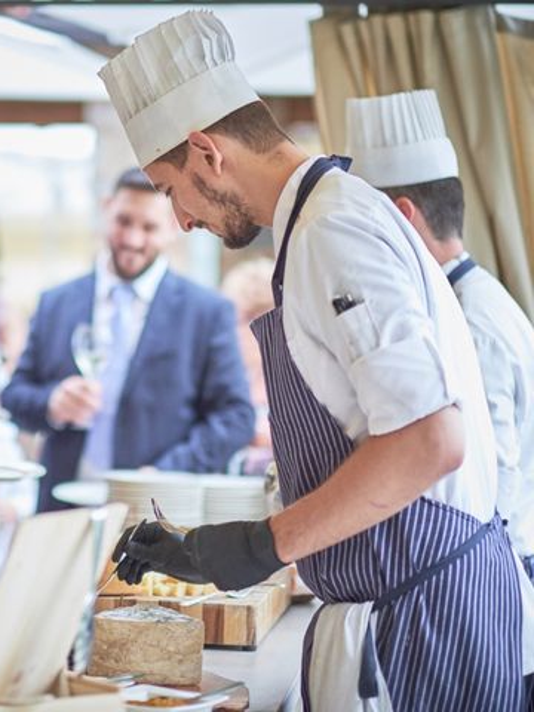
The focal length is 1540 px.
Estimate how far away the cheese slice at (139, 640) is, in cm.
240.6
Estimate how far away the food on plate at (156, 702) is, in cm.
217.2
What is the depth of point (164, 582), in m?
2.967
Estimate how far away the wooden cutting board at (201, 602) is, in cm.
287.9
